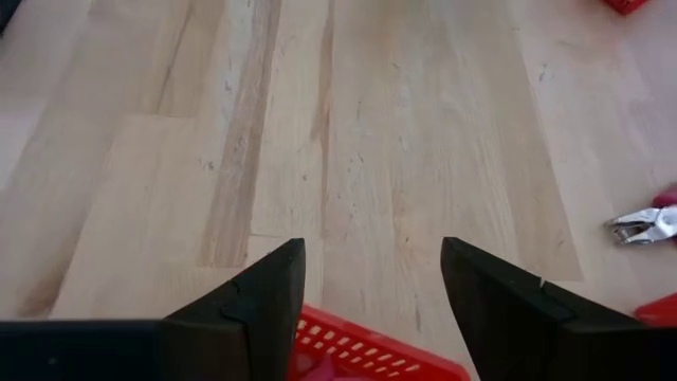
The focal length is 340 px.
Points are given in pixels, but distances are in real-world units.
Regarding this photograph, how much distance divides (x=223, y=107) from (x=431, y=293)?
19.0cm

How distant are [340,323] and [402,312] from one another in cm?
7.5

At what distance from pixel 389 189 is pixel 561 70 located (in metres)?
0.234

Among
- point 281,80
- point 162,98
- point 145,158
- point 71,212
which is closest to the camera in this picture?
point 71,212

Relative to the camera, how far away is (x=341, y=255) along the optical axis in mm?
216

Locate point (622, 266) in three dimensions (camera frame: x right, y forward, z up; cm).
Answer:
(20.9, 25.1, -5.5)

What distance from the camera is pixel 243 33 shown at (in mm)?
278

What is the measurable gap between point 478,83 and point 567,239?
0.148 meters

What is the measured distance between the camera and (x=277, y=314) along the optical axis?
75mm

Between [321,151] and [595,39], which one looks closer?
[321,151]

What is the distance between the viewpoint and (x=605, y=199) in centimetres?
27.4

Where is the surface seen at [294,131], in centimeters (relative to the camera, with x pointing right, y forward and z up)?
(-3.2, 24.8, 4.3)

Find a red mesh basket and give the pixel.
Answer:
[360,349]

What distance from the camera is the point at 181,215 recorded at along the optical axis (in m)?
0.208

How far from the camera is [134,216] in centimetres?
20.2

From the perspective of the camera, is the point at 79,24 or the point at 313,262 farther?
the point at 79,24

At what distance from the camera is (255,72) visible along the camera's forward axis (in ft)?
0.863

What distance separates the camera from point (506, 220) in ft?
0.816
